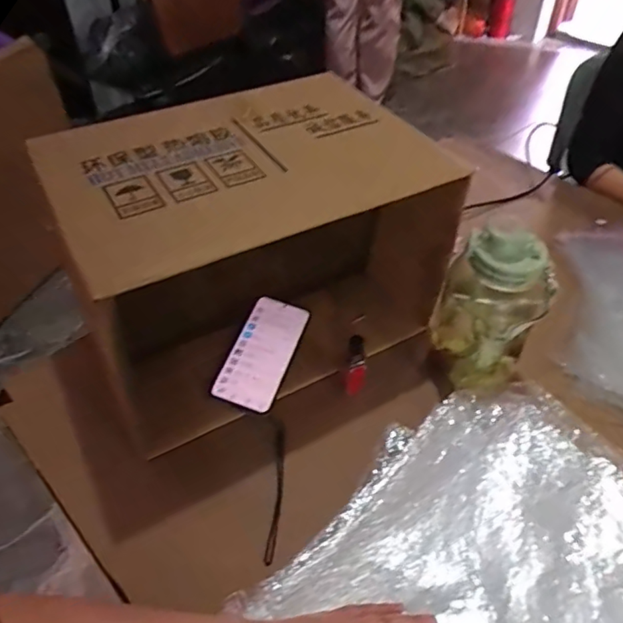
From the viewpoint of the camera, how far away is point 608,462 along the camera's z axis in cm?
55.3

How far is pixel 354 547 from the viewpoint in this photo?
502 millimetres

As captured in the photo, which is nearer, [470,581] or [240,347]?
[470,581]

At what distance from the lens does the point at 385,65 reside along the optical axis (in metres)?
2.349

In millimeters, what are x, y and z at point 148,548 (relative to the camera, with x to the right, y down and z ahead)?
(-163, 236, 530)

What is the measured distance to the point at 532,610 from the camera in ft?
1.544

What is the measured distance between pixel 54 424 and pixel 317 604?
36.5 cm

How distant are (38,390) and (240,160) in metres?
0.367

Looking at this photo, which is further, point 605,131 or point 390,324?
point 605,131

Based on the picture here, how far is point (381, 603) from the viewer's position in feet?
1.559

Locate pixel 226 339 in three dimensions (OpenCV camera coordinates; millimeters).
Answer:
(-105, 35, 663)

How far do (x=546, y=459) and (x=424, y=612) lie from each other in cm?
20.3

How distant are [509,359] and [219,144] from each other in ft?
1.369

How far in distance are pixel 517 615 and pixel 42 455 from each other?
0.509 metres

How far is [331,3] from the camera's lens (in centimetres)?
216.3

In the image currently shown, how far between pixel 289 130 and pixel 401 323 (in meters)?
0.287

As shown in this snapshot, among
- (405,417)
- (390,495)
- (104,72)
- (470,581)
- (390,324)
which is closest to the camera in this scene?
(470,581)

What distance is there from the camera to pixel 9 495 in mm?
1222

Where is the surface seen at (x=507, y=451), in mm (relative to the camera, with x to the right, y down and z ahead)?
(207, 148, 563)

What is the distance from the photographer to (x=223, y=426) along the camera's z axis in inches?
23.98

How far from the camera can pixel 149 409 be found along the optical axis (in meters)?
0.634

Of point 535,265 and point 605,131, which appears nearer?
point 535,265

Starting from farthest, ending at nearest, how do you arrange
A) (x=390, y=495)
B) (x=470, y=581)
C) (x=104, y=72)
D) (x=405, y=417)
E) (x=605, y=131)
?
(x=104, y=72) > (x=605, y=131) > (x=405, y=417) > (x=390, y=495) > (x=470, y=581)
